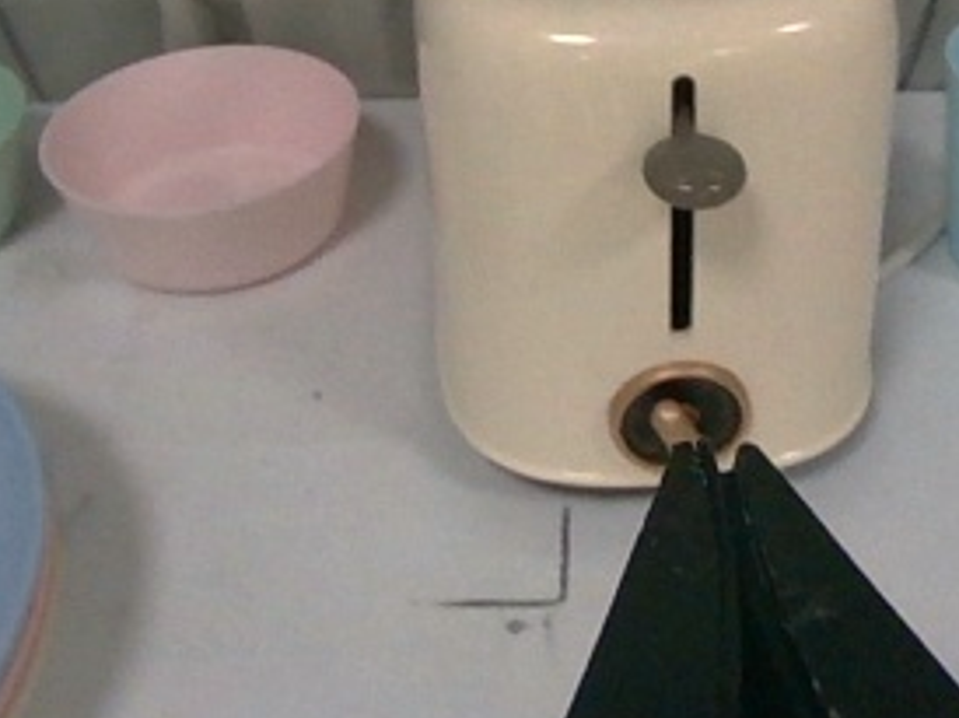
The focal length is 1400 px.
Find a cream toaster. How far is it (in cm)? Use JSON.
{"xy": [652, 106], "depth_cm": 34.0}
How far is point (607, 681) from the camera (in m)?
0.074
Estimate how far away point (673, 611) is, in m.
0.079
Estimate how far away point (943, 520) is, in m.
0.411
